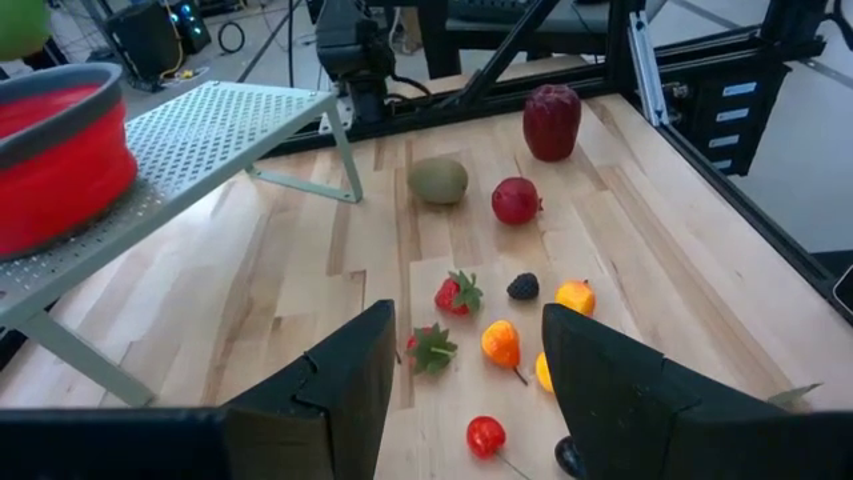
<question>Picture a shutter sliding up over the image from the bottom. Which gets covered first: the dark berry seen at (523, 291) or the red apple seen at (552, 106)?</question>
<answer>The dark berry.</answer>
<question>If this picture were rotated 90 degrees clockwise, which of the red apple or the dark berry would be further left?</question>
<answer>The dark berry.</answer>
